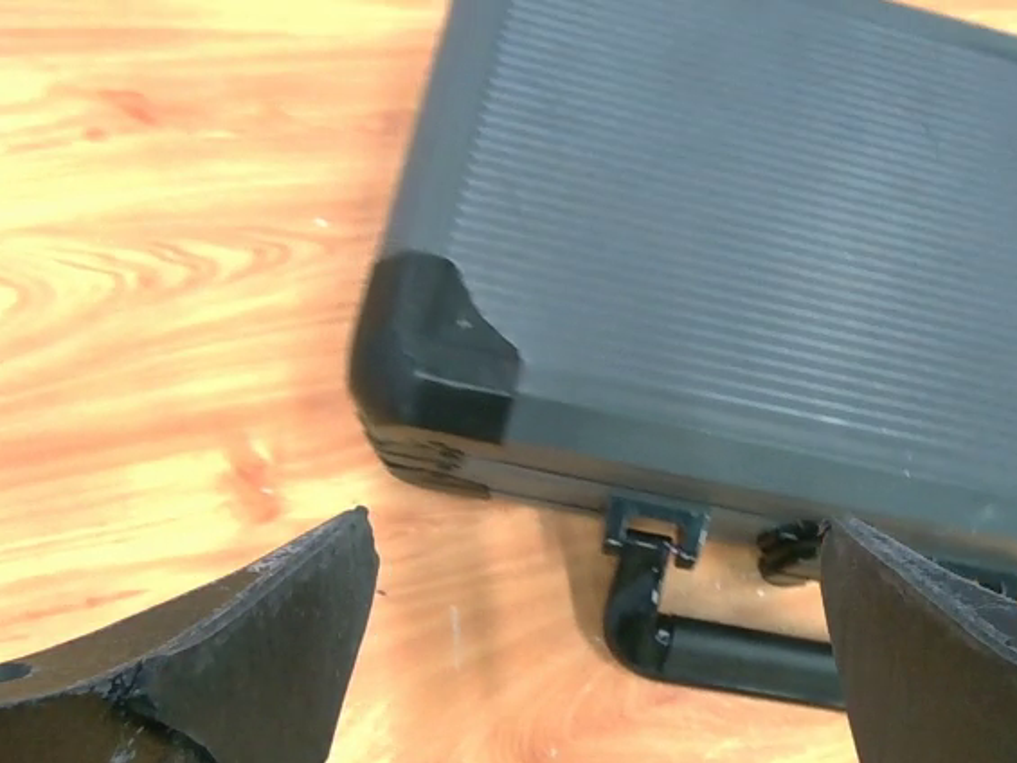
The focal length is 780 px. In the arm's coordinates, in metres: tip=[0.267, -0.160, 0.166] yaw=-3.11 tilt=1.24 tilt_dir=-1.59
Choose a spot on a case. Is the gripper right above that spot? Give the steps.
Case: pixel (836, 256)
Where the gripper would land: (537, 622)
Offset right in the image ≈ 0.086 m
Offset up in the image ≈ 0.108 m
Image right, in the arm's axes = (cos(yaw), sin(yaw)) = (cos(-3.11), sin(-3.11)) = (-1.000, -0.032)
Image up, in the arm's axes = (-sin(yaw), cos(yaw)) = (0.032, -1.000)
Move = offset right × image right + offset up × image up = 0.086 × (-1.000, -0.032) + 0.108 × (0.032, -1.000) = (-0.083, -0.111) m
New position = tip + move = (0.267, -0.160) + (-0.083, -0.111) = (0.184, -0.271) m
Length of the move = √((-0.083)² + (-0.111)²) = 0.139 m
Lined up (within 0.02 m)? 0.139 ≥ 0.02, so no
